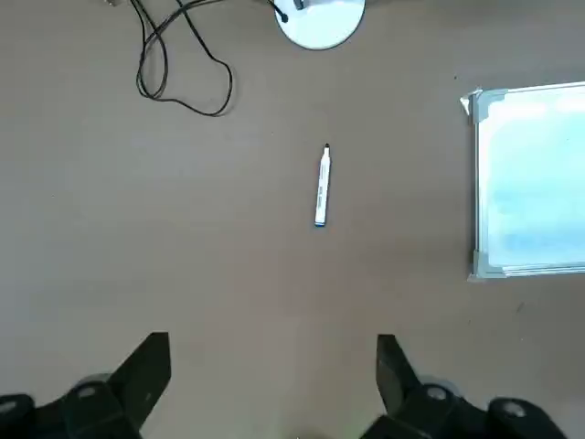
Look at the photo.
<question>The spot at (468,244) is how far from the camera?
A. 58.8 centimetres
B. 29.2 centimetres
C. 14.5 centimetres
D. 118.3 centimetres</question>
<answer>A</answer>
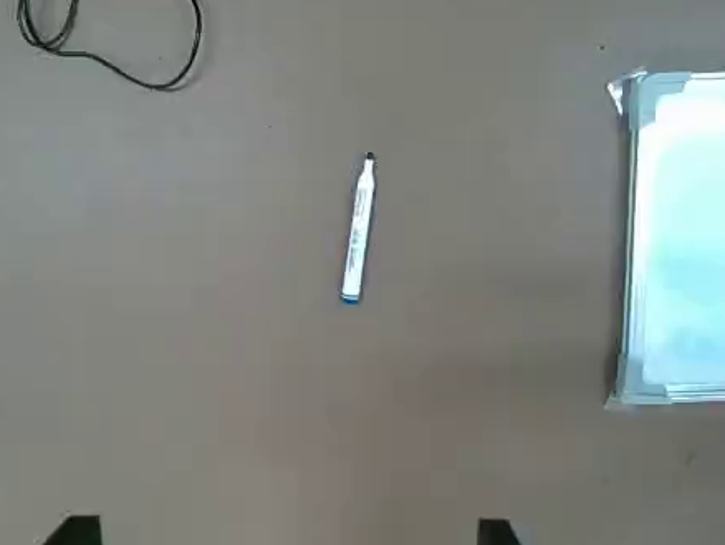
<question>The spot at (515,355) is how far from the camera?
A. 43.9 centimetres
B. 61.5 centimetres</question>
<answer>B</answer>
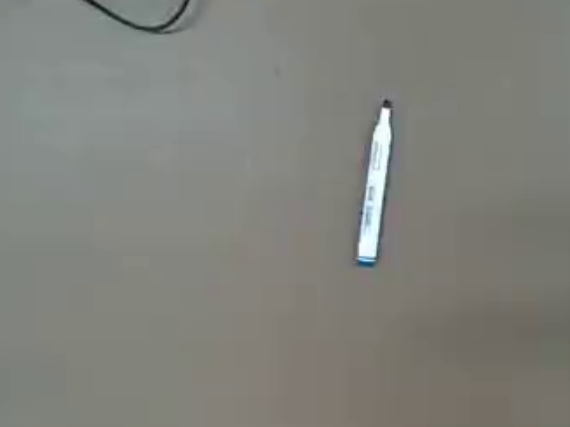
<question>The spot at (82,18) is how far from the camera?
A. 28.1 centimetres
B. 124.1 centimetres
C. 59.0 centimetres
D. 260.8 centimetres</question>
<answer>C</answer>
